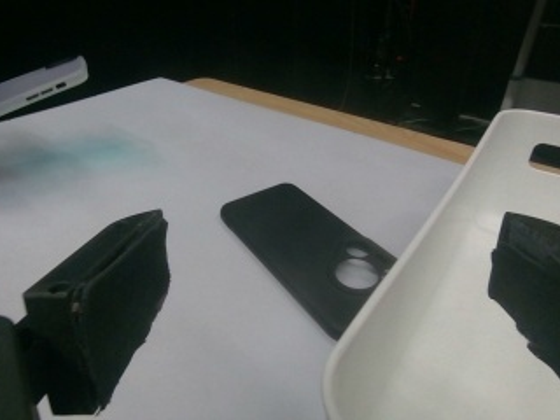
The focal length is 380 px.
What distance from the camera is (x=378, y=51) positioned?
1.865m

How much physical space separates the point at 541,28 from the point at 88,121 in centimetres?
164.2

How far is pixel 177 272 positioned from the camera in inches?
10.96

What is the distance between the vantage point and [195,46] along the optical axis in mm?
1500

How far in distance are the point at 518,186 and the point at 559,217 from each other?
3.7 centimetres

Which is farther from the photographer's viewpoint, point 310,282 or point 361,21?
point 361,21

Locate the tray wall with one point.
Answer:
[408, 289]

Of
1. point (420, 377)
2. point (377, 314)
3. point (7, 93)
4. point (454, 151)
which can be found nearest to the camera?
point (377, 314)

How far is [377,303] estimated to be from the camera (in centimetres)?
12.9

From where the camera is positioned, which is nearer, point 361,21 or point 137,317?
point 137,317

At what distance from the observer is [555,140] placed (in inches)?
10.38

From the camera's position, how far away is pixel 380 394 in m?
0.192

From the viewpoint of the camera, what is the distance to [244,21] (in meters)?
1.493

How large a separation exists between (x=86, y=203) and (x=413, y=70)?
2.000 m

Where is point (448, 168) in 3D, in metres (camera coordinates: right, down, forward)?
(0.178, -0.043, 0.395)

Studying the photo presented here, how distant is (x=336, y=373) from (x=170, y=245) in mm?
218

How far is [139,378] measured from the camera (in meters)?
0.211

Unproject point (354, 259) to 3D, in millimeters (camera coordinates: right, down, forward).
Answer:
(53, 35, 268)
